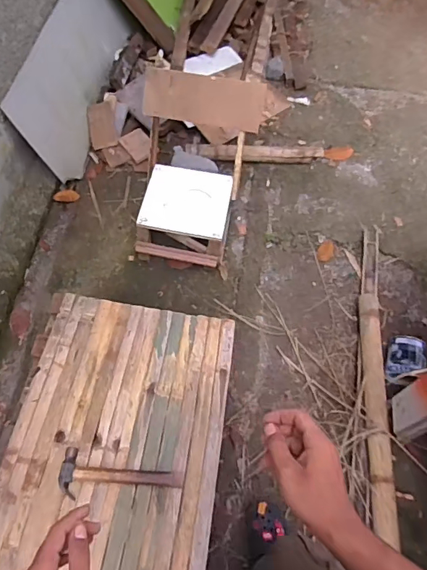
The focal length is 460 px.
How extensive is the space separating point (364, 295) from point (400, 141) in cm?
80.2

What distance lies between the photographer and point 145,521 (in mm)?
916

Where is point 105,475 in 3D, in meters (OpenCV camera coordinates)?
(-0.221, 0.379, 0.931)

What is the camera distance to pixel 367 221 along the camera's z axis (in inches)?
70.16

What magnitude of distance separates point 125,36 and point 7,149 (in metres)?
0.955

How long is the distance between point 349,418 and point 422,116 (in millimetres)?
1366

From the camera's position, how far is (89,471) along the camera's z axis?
3.033 ft

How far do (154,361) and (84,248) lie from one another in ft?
2.495

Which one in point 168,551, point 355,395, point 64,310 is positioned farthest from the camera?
point 355,395

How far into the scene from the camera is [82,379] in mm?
1033

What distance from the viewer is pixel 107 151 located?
184.8 centimetres

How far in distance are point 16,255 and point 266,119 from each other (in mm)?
1220

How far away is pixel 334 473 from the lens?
1.627 ft

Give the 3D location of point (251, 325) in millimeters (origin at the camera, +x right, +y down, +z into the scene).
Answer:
(120, 131, 1574)

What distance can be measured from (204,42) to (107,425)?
1.793m

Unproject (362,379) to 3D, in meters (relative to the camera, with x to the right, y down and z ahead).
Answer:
(0.453, 0.285, 1.485)

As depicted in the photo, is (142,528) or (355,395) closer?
(142,528)

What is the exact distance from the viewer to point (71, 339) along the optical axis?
3.505 feet

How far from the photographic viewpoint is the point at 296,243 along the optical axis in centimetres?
175.1

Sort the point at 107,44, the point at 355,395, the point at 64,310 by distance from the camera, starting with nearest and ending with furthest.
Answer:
1. the point at 64,310
2. the point at 355,395
3. the point at 107,44

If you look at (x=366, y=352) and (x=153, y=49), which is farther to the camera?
(x=153, y=49)

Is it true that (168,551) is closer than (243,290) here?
Yes

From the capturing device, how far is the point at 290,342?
1.564 metres
